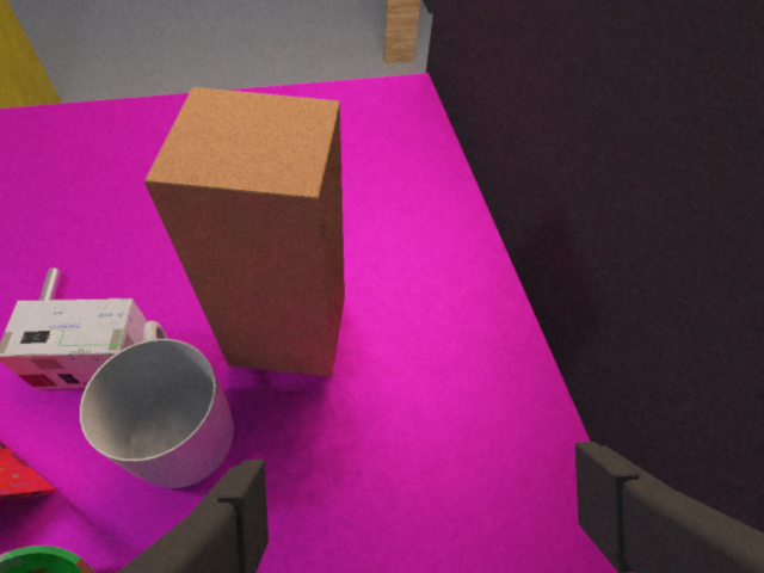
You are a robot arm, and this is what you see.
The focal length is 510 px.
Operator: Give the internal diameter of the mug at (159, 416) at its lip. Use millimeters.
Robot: 90 millimetres
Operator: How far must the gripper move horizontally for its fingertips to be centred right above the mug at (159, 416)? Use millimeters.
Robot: 202 millimetres
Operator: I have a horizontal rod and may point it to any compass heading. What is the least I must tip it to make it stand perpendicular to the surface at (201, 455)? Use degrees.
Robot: 2°
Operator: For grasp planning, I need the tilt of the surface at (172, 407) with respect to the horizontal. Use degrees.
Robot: 0°
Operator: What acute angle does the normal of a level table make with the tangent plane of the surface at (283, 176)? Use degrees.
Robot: 90°
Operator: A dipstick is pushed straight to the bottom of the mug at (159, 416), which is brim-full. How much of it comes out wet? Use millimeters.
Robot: 85 millimetres
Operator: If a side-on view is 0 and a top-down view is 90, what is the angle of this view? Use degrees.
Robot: 55°
